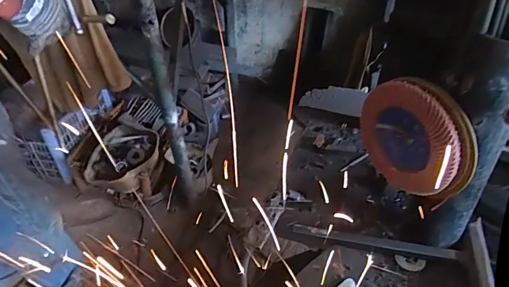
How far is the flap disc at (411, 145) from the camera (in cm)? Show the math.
Endpoints: (418, 77), (418, 195)
True size ≈ 9.8 cm
Size in pixels = 195 − 77 = 118 px
Focal length ≈ 390 px
Depth = focal length × true size ÷ size in pixels = 390 × 9.8 ÷ 118 = 32.4 cm
